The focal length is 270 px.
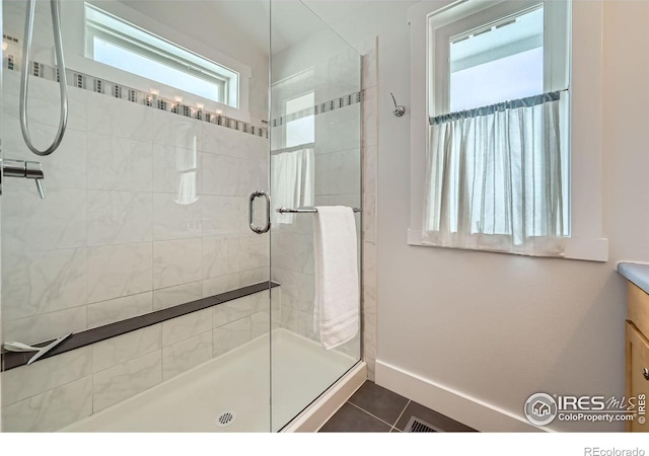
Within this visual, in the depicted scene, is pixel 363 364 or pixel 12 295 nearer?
pixel 12 295

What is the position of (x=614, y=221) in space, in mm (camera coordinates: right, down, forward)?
(1094, -25, 1026)

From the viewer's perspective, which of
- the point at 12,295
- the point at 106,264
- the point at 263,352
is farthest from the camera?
the point at 263,352

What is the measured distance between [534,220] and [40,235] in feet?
6.98

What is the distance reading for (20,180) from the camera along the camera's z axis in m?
1.13

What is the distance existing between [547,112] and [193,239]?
6.25 ft

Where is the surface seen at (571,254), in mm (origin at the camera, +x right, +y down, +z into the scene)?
(989, 108, 1088)

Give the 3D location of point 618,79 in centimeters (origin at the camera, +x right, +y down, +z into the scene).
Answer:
(109, -55, 101)

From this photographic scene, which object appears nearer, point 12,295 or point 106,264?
point 12,295

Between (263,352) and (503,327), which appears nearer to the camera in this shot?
(503,327)

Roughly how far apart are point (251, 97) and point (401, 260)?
1.39 meters

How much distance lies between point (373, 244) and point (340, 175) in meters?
0.46

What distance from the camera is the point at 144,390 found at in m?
1.38

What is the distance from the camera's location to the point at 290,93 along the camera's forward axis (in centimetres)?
154

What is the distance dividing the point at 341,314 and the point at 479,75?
1.35 m

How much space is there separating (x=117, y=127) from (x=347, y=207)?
1.27m

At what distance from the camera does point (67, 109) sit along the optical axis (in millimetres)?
1168

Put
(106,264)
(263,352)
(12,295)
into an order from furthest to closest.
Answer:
1. (263,352)
2. (106,264)
3. (12,295)

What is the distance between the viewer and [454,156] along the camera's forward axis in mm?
1326

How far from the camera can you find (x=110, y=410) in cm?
126

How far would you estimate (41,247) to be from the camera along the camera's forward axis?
119cm

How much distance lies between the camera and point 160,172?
155 centimetres

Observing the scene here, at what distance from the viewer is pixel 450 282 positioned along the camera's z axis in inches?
54.2
